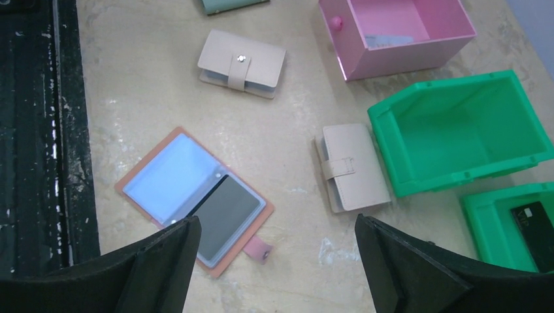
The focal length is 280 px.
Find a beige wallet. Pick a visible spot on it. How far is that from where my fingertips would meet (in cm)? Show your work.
Where the fingertips would meet: pixel (277, 229), depth ≈ 14.6 cm
Beige wallet: pixel (351, 167), depth ≈ 33.7 cm
Forward = object depth - fingertip depth = 33.7 - 14.6 = 19.1 cm
Right of the fingertips ≈ 8.4 cm
Down from the fingertips ≈ -2.6 cm
Distance = sqrt(forward^2 + right^2 + down^2) = sqrt(19.1^2 + 8.4^2 + (-2.6)^2) = 21.0 cm
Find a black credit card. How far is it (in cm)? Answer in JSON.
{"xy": [530, 215], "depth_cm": 38.0}
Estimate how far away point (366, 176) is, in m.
0.340
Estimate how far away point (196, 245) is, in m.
0.142
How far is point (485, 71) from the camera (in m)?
0.452
